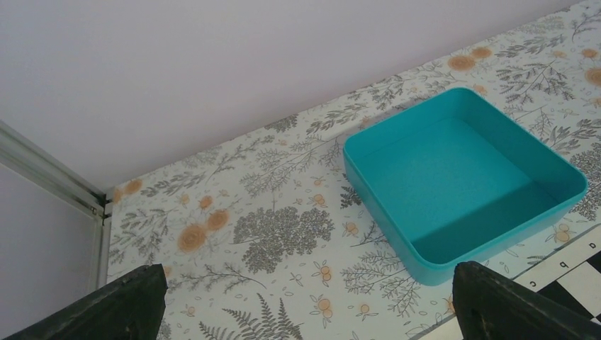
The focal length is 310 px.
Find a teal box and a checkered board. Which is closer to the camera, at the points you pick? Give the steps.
Teal box: pixel (462, 184), depth: about 37.1 cm
Checkered board: pixel (564, 278), depth: about 29.4 cm
Compare the depths: 29.4 < 37.1
Closer to the camera: checkered board
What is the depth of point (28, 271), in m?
0.36
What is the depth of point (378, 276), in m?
0.33
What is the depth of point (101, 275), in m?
0.42
